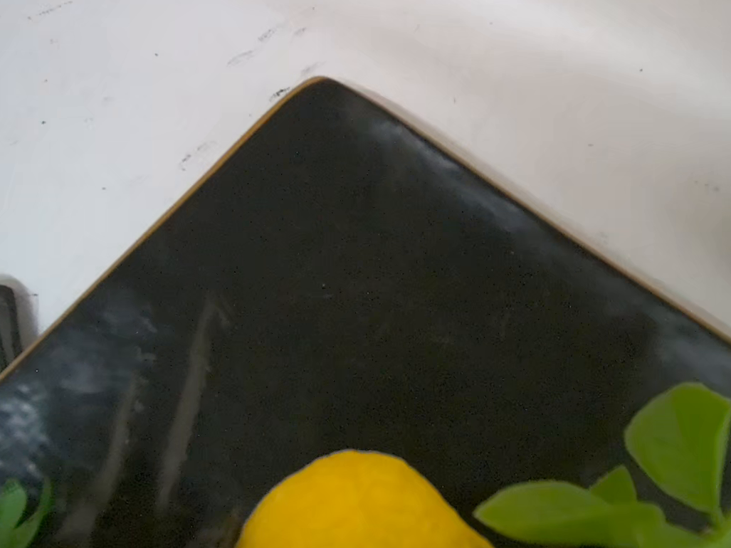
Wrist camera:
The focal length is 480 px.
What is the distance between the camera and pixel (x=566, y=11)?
Roughly 19.5 cm
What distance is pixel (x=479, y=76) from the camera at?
Roughly 18.6 cm
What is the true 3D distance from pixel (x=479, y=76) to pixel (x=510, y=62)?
Roughly 1.4 cm
